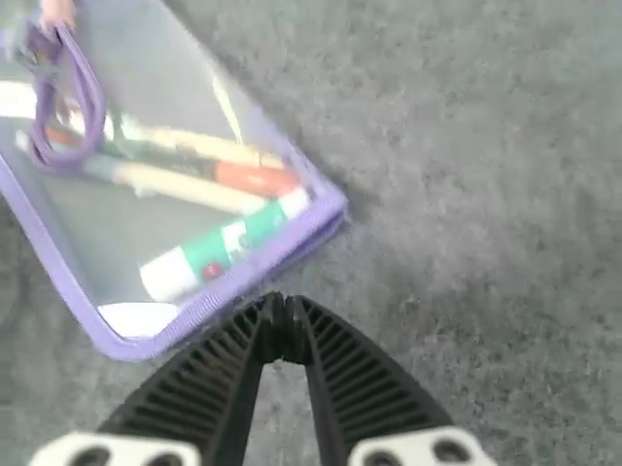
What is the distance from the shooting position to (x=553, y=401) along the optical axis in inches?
7.31

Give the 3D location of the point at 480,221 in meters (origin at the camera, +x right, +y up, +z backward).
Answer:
(0.079, 0.006, -0.218)

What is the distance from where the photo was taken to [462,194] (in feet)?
0.735

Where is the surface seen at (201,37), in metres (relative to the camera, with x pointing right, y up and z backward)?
(-0.075, 0.124, -0.278)

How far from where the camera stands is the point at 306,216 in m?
0.193

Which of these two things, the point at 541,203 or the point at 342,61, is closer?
the point at 541,203

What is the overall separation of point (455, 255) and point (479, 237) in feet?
0.052

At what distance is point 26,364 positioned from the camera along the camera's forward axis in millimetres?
201

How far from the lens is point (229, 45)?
0.898 feet

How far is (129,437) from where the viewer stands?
75 mm

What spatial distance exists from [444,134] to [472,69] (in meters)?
0.050

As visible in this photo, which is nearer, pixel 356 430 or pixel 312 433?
pixel 356 430

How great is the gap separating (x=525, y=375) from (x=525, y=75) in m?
0.168

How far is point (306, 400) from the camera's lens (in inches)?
7.56

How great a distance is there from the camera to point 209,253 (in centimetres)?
20.9

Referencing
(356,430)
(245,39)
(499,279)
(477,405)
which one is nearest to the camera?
(356,430)

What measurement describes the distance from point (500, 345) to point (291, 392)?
9.5 centimetres

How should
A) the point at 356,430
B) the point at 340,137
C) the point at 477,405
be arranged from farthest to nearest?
the point at 340,137 → the point at 477,405 → the point at 356,430

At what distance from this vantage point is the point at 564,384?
188 millimetres

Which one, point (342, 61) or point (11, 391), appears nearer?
point (11, 391)

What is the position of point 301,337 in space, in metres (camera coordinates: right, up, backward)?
(-0.005, -0.027, -0.114)

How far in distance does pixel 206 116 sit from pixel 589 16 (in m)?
0.243

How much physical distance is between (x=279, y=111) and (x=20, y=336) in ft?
0.566
